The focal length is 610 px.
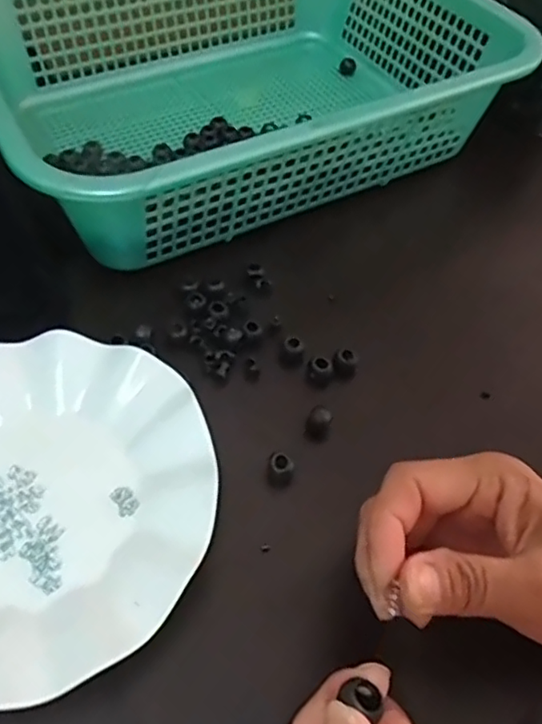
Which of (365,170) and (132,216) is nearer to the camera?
(132,216)

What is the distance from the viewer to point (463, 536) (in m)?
0.263

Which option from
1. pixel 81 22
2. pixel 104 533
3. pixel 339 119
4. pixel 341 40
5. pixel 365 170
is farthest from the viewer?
pixel 341 40

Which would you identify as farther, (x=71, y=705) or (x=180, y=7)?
(x=180, y=7)

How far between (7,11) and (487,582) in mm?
518

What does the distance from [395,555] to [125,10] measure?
0.500 meters

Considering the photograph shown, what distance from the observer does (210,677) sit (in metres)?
0.284

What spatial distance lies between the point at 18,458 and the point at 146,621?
117 mm

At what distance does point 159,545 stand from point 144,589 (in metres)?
0.021

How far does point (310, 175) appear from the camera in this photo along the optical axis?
0.413 m

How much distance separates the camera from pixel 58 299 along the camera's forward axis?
38.6cm

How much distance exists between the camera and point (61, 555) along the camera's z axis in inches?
11.90

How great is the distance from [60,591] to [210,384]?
0.460ft

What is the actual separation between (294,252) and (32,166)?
0.199 m

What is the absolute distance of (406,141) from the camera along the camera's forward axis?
0.440m

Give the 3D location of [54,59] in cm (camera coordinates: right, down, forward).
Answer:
(-18.7, -26.1, 50.6)

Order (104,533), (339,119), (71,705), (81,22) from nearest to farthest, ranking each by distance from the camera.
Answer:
1. (71,705)
2. (104,533)
3. (339,119)
4. (81,22)

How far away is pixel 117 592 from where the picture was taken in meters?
0.288

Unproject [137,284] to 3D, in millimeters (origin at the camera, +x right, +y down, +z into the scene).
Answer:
(-93, -54, 415)

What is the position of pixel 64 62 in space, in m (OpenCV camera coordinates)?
(-0.180, -0.261, 0.511)

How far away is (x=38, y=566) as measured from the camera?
0.297m

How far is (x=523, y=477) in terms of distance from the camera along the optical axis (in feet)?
0.821

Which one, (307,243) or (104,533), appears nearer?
(104,533)
